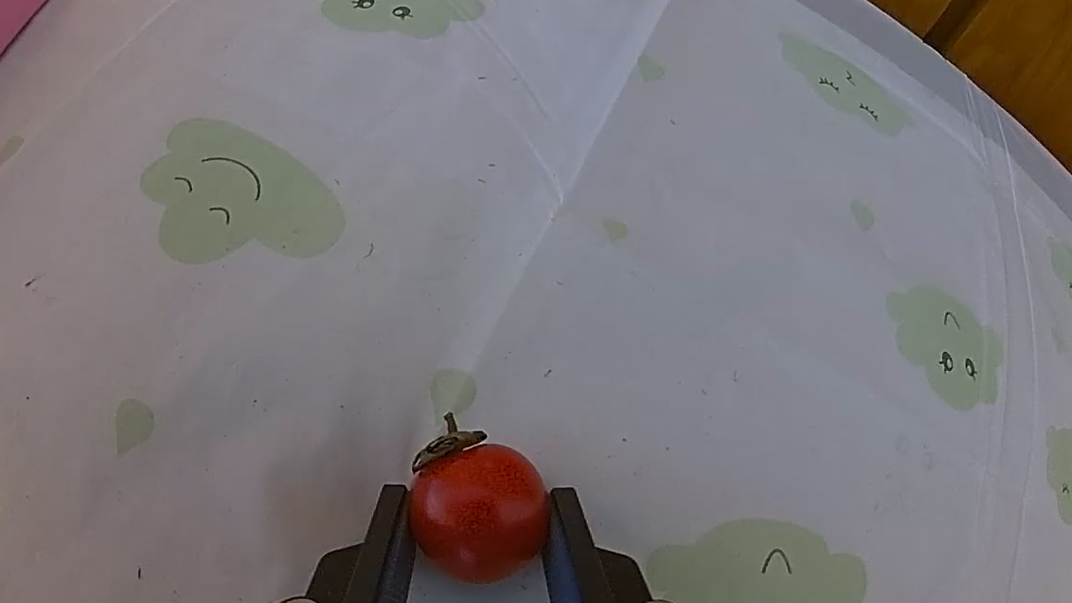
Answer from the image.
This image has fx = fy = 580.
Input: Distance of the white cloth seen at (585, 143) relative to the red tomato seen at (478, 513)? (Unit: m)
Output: Just about 0.112m.
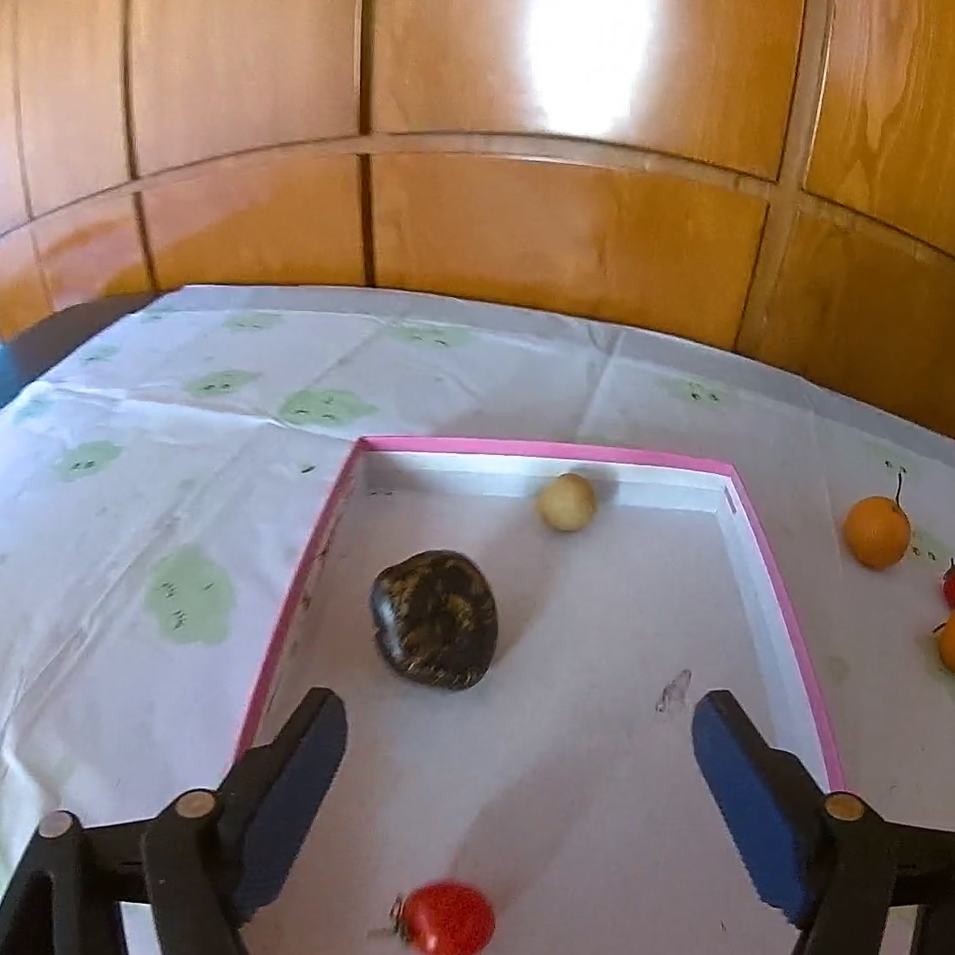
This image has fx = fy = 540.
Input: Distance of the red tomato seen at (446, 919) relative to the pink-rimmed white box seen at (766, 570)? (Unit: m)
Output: Just about 0.175m.
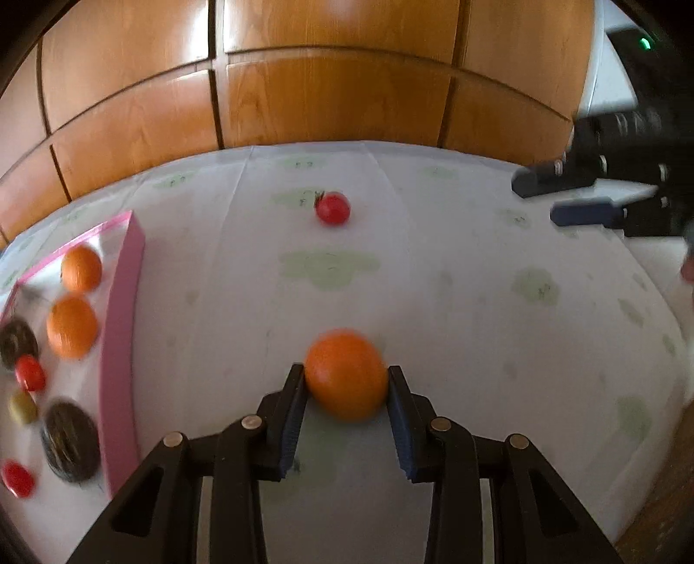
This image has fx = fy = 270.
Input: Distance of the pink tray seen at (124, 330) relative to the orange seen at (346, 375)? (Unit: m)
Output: Just about 0.130m.
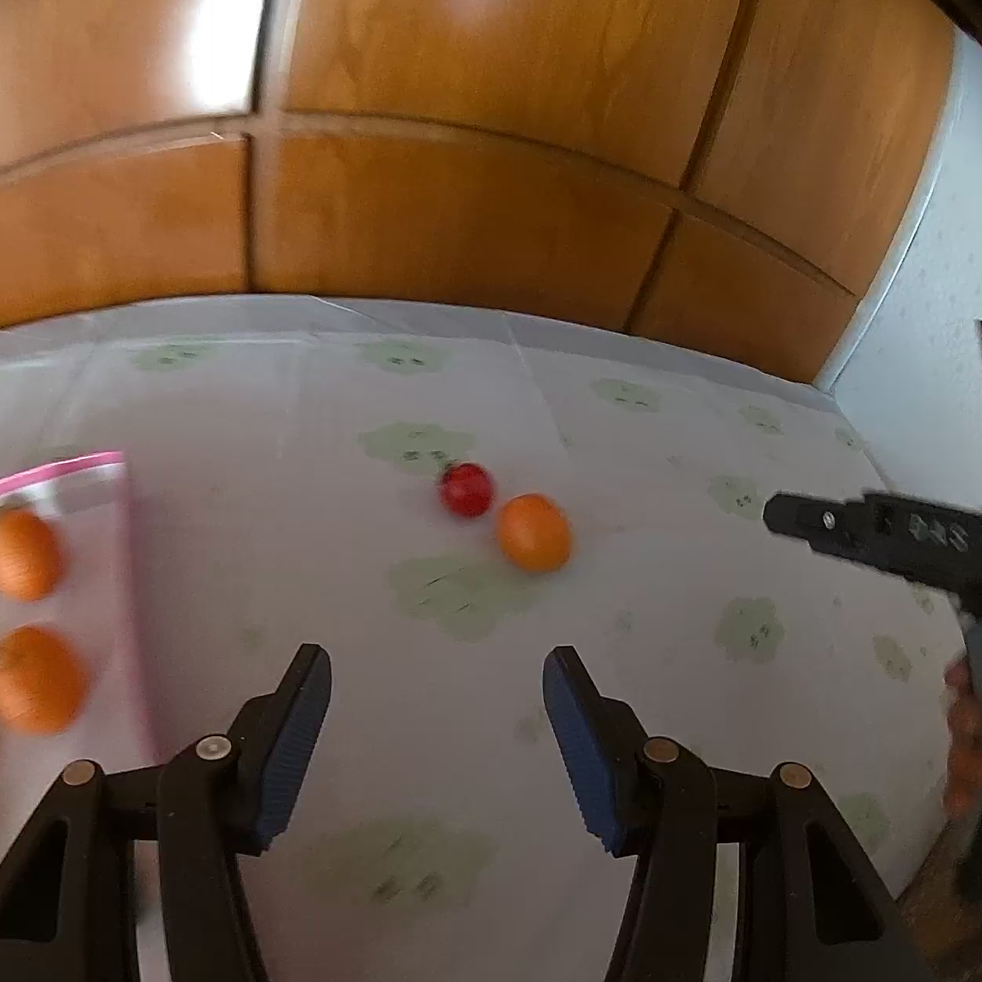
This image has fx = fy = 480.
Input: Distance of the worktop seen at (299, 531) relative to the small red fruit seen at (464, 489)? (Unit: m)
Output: Just about 0.083m.
